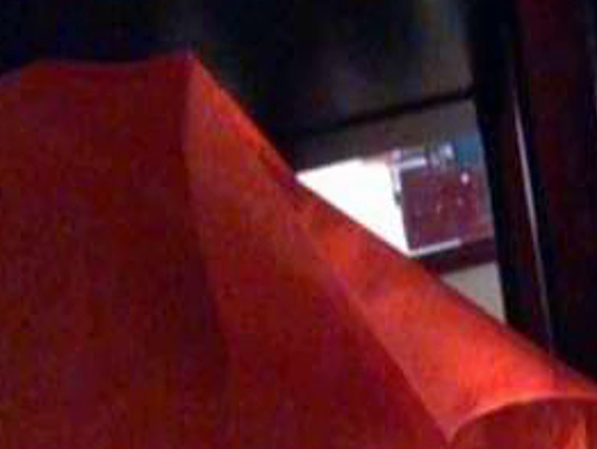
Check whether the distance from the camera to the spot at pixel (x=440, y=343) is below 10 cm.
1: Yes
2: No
2
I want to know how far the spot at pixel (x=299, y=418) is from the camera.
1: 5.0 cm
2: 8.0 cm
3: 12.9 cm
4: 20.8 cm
4
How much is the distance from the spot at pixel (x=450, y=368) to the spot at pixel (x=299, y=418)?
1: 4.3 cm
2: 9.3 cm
1
